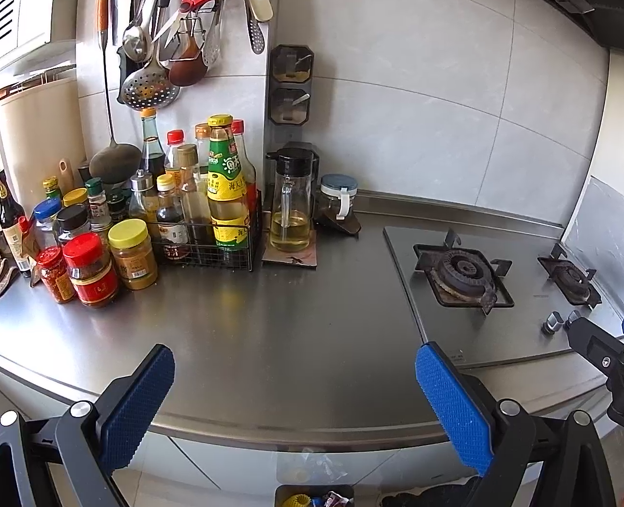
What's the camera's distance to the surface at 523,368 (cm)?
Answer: It's 38.4 cm away.
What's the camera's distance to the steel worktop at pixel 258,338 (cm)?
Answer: It's 41.3 cm away.
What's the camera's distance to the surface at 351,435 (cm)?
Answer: It's 30.3 cm away.
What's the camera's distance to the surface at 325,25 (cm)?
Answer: It's 51.4 cm away.
